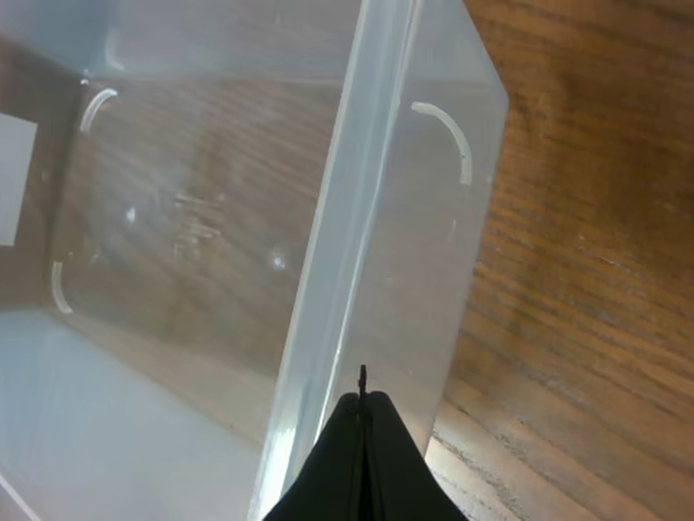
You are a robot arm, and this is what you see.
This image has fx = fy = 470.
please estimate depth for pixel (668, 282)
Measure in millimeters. about 172 millimeters
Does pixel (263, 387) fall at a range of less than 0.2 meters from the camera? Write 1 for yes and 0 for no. 0
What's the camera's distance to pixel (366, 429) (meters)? about 0.077 meters
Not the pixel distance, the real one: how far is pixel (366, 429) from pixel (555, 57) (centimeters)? about 18.1 centimeters
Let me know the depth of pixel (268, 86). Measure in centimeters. about 25.2 centimeters
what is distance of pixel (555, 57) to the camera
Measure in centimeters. about 19.2 centimeters
